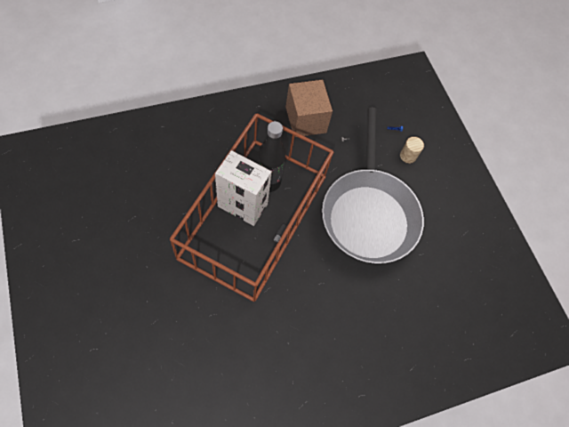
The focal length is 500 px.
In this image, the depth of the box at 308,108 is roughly 1.23 m.
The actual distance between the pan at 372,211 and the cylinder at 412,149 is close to 0.18 m.
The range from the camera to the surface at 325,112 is 1.23 m.
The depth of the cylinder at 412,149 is 1.25 m.
